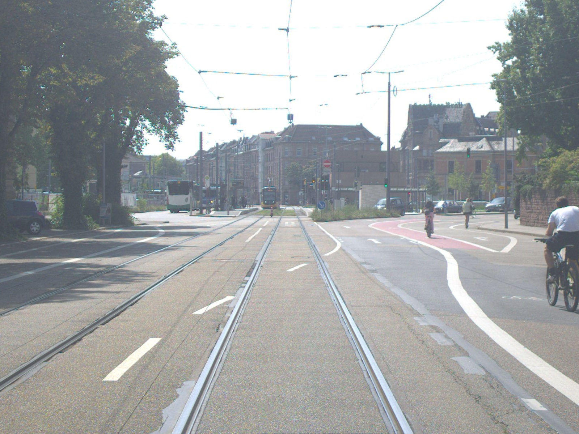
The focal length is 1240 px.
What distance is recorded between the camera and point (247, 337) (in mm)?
13512

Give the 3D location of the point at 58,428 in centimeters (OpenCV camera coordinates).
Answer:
(-155, 141, 835)

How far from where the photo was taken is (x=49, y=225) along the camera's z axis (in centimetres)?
5173

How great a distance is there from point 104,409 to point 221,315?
702 cm

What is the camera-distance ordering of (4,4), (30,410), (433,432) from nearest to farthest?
1. (433,432)
2. (30,410)
3. (4,4)

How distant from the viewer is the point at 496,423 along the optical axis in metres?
8.53

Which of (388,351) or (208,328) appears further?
(208,328)

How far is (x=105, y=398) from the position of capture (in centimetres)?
960

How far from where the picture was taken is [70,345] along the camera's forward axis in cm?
1281

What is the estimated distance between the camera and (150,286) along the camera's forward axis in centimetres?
2090

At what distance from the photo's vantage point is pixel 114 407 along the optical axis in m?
9.15

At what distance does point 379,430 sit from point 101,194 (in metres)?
64.8

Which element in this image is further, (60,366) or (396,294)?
(396,294)

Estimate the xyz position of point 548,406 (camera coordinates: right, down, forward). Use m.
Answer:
(1.98, 1.44, 9.45)

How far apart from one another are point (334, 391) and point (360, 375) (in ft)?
3.23

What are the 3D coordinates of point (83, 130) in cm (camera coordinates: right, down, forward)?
(-1011, -421, 6091)

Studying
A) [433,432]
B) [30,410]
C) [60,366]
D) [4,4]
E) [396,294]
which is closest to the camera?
[433,432]

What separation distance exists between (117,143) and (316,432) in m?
66.7

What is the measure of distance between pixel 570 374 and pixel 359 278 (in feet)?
41.7

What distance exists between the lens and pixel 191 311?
16598mm

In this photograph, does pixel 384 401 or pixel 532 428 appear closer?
pixel 532 428

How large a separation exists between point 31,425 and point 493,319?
8.71m

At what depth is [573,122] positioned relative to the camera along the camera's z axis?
73.8 meters
